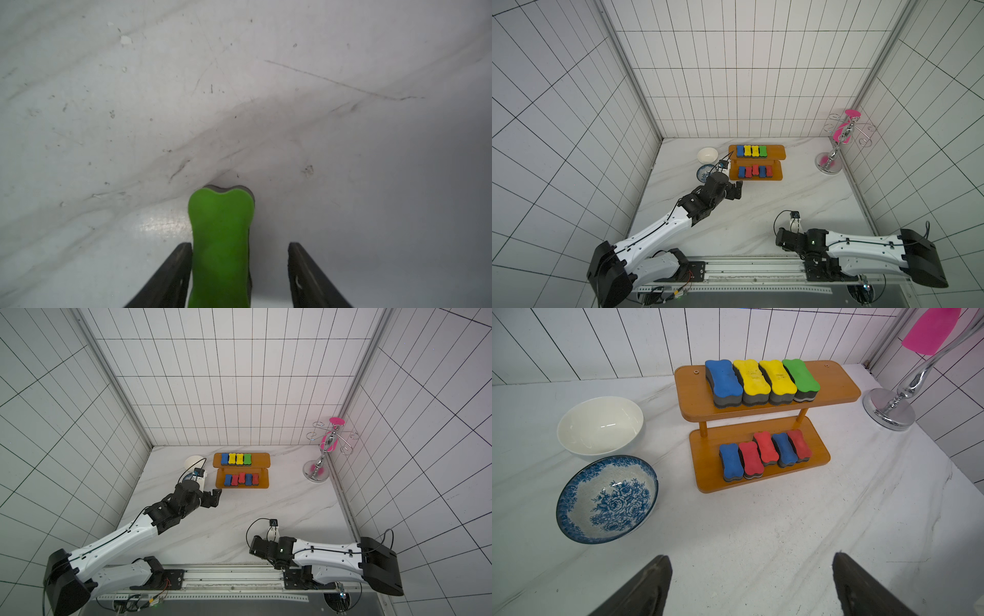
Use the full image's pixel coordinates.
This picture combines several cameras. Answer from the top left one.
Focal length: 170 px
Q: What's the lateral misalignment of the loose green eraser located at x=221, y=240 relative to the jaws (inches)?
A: 0.4 in to the left, more or less.
